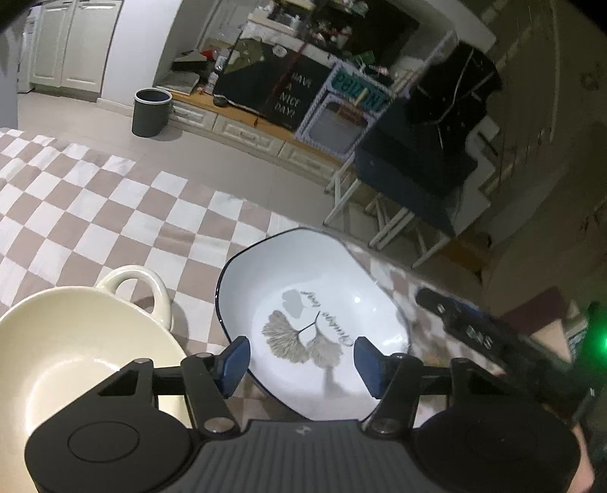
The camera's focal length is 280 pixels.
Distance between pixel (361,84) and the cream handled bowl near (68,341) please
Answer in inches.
About 71.1 inches.

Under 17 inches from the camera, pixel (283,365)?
Yes.

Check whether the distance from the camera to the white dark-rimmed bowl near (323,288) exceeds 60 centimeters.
No.

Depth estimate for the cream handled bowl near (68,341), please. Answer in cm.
About 15.6 centimeters.

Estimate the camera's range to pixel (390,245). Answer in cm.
About 198.0 centimeters.

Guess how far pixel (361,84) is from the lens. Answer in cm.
About 139.3 centimeters.

